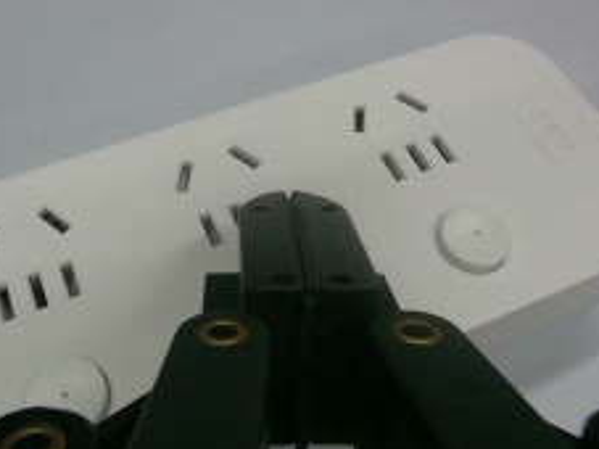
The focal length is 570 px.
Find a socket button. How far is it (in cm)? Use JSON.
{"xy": [476, 239], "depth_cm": 11.8}
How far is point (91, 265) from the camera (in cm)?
11.4
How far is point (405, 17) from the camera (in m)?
0.20
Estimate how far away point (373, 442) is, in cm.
7.9
